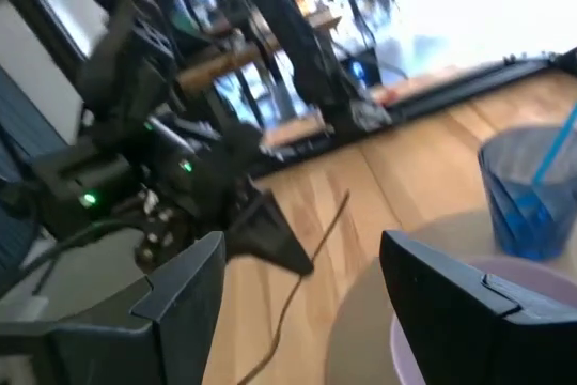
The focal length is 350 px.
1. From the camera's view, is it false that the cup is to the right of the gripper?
No.
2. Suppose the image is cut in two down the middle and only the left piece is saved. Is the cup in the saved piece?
No.
